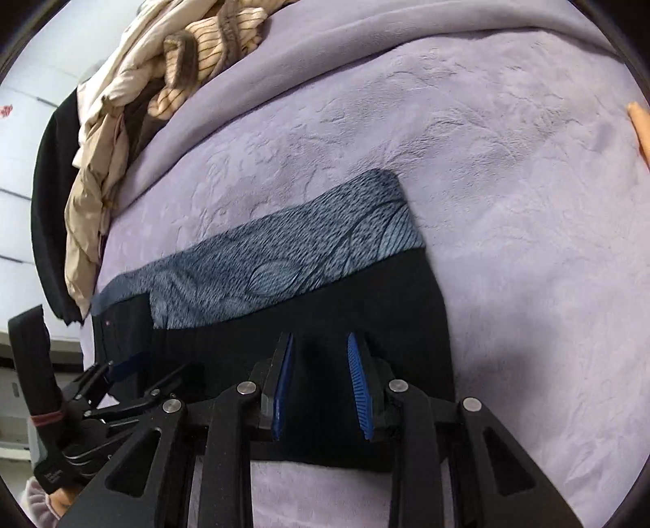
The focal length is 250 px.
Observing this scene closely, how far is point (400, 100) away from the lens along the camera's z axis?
14.7 centimetres

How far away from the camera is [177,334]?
19.2 centimetres

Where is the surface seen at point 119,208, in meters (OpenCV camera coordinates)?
(-0.391, -0.137, 0.358)

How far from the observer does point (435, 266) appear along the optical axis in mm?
136

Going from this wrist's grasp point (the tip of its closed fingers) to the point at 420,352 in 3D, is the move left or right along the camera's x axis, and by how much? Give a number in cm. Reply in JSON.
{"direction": "right", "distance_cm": 5.1}

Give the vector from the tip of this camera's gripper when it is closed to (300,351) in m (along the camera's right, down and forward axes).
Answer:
(-0.013, 0.007, 0.013)

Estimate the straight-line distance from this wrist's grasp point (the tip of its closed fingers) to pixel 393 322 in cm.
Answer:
4.0

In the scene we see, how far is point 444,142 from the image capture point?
0.14 metres

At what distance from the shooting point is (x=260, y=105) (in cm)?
22.0

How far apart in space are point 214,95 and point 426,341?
343 millimetres

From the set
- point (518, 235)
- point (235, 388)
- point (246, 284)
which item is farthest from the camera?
point (246, 284)

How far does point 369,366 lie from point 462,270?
83 millimetres

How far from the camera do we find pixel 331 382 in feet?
0.43

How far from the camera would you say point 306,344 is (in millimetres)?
142

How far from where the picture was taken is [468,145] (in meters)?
0.13

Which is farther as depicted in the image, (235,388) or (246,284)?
(246,284)

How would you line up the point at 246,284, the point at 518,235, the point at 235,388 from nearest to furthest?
the point at 235,388 → the point at 518,235 → the point at 246,284

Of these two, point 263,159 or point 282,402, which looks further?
point 263,159

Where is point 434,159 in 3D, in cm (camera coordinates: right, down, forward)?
(7.5, -7.8, 13.9)

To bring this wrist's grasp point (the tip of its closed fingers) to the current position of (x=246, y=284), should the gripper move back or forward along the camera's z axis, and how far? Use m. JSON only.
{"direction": "forward", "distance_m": 0.038}

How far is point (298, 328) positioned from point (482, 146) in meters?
0.17

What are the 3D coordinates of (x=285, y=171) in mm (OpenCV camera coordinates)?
(-28, -86, 188)

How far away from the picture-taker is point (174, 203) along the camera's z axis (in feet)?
0.86

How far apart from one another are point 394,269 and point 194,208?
0.22 m

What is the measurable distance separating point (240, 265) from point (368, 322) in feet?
0.32

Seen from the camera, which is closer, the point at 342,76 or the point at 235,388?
the point at 235,388

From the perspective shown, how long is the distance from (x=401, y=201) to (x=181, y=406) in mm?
148
